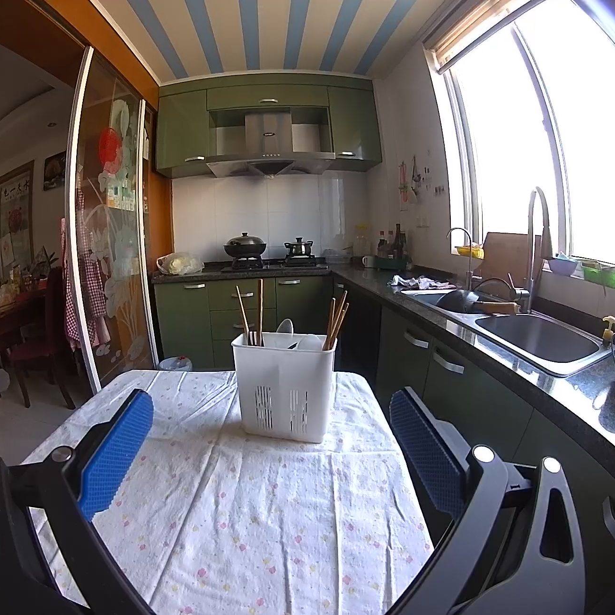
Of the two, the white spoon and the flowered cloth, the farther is the white spoon.
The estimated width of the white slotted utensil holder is 13.9 cm.
